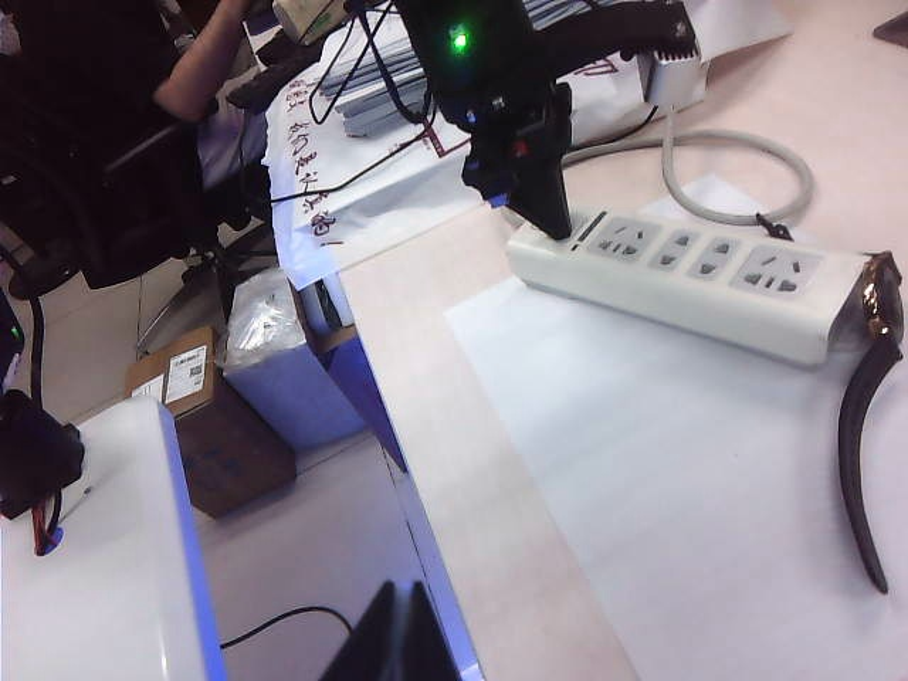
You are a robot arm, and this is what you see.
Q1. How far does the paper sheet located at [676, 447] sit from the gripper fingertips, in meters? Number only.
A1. 0.25

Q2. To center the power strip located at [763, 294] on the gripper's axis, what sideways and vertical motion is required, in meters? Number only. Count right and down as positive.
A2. (0.15, 0.07)

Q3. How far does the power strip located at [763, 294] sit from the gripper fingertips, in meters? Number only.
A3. 0.28

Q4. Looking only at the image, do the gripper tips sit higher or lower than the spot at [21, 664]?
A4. higher

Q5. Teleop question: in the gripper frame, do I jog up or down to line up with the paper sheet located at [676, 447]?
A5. down

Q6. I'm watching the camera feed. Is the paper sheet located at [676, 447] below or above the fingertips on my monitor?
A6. above

